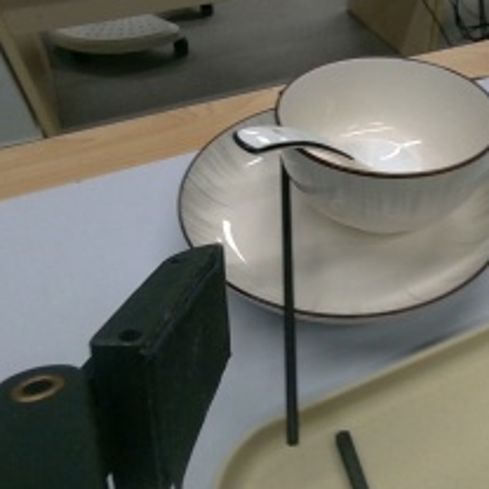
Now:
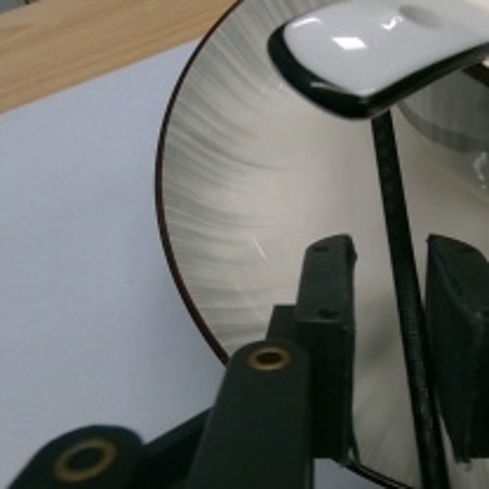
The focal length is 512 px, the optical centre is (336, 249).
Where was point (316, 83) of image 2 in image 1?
[244, 146]
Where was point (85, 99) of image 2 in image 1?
[134, 175]
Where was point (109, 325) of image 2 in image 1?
[142, 275]
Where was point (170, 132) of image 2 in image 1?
[186, 183]
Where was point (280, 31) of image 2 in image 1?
[236, 133]
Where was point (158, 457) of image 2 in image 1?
on the gripper
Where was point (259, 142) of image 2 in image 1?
[228, 195]
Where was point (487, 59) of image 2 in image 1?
[304, 148]
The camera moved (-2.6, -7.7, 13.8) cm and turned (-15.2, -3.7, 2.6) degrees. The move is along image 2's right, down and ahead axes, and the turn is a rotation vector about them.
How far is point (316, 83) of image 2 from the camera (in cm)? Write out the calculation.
Same point in image 1: (244, 146)
Lens distortion: small
Without the rotation = (244, 146) rotated by (15.2, 3.7, -2.6) degrees = (263, -1)
Parallax in y = -1 - 83 = -84 px
Pixels from centre = -1 - 249 = -250 px
Depth = (focal length * move down - pixels from centre * move ahead) / parallax = (512 * (-7.7) - (-250) * 13.8) / (-84) = (-3942.4 - (-3450)) / (-84) = -492.4 / (-84) = 5.9 cm
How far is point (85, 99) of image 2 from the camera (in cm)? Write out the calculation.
Same point in image 1: (134, 175)
Lens distortion: small
Without the rotation = (134, 175) rotated by (15.2, 3.7, -2.6) degrees = (152, 40)
Parallax in x = 152 - 85 = 67 px
Pixels from centre = 152 - 336 = -184 px
Depth = (focal length * move right - pixels from centre * move ahead) / parallax = (512 * (-2.6) - (-184) * 13.8) / 67 = (-1331.2 - (-2539.2)) / 67 = 1208 / 67 = 18.0 cm
